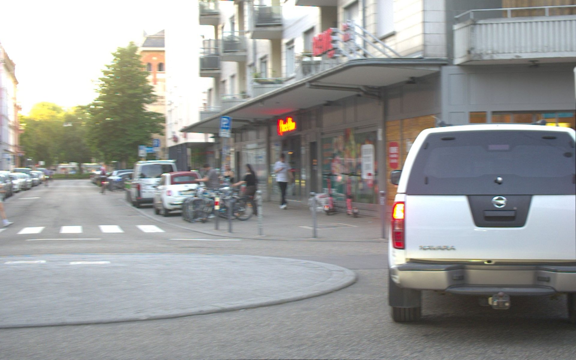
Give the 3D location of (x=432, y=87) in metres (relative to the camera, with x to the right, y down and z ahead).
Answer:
(3.36, -2.02, 23.54)

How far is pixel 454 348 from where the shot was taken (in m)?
8.10

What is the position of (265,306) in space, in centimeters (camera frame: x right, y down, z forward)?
(-20, 128, 1014)

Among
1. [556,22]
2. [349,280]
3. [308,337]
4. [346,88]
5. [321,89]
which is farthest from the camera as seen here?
[321,89]

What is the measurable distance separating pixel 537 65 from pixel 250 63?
26.2m

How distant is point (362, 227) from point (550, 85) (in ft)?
16.9

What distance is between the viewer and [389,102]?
26572 mm

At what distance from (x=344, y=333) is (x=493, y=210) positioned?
1.71 meters

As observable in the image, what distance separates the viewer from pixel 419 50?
2308 centimetres

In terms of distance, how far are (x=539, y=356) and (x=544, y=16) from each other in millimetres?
14579

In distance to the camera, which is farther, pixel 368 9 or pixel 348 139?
pixel 348 139

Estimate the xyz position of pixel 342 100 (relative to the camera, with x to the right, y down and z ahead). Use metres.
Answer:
(1.72, -2.31, 31.47)

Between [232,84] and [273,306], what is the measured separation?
42.5m

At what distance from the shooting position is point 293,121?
38.4 meters

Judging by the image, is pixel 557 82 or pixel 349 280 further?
pixel 557 82

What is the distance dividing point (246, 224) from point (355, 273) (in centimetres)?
1402

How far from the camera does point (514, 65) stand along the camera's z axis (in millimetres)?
22038

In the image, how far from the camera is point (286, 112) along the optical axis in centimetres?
3877

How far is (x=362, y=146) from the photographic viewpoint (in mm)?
29433

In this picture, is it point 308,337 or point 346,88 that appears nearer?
point 308,337

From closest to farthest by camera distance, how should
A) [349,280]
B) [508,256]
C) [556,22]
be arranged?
1. [508,256]
2. [349,280]
3. [556,22]

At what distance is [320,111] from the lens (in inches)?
1366

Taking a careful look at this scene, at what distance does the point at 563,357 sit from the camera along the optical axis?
305 inches
